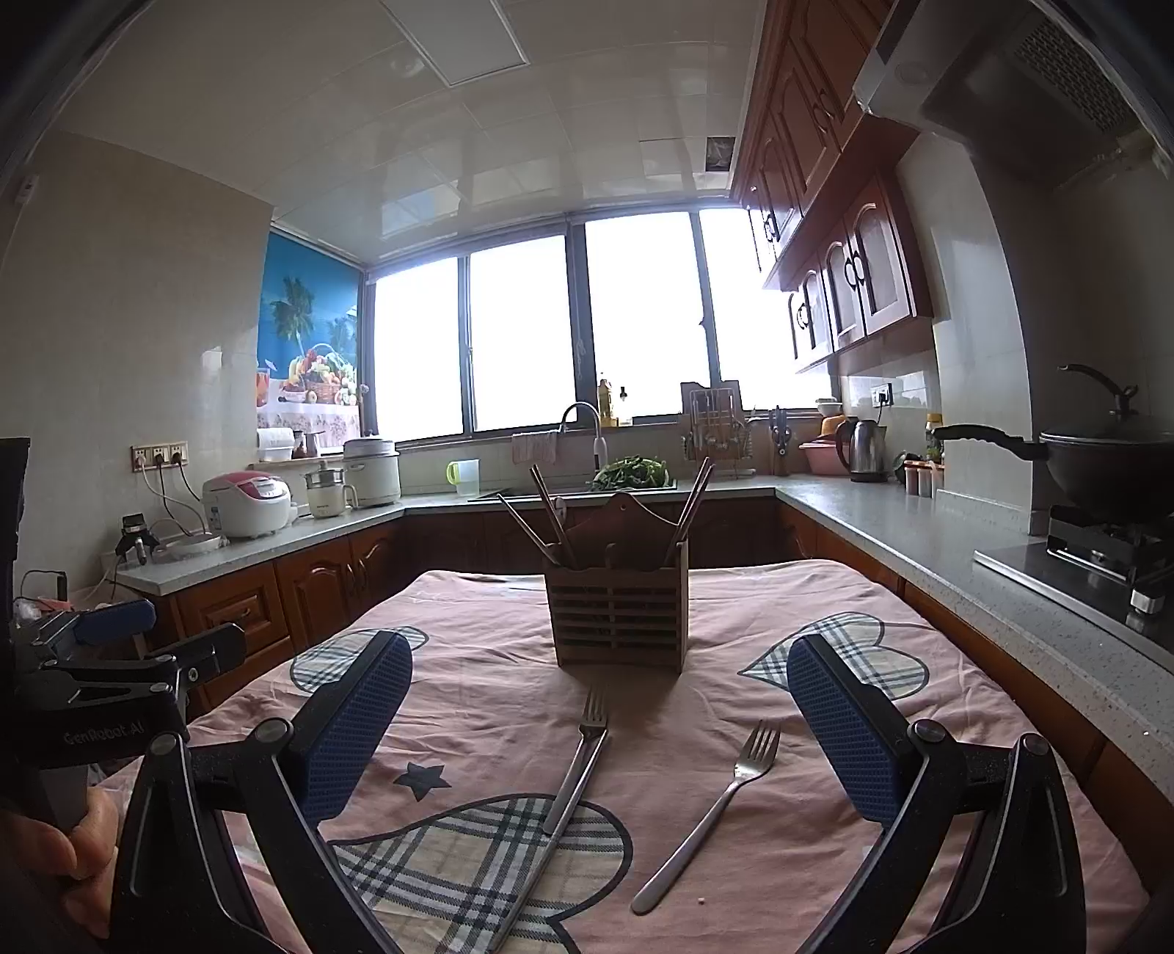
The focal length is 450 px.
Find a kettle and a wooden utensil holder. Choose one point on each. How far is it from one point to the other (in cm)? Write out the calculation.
Kettle: pixel (866, 465), depth ≈ 139.2 cm
Wooden utensil holder: pixel (629, 617), depth ≈ 45.5 cm
Offset in the image plane ≈ 95.1 cm
Depth offset = 139.2 - 45.5 = 93.7 cm
Distance = sqrt(offset in the image plane^2 + depth offset^2) = sqrt(95.1^2 + 93.7^2) = 133.5 cm
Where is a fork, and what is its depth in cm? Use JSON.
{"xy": [756, 756], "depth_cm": 28.9}
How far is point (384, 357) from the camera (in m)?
2.446
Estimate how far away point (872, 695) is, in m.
0.076
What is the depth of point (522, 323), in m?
2.303
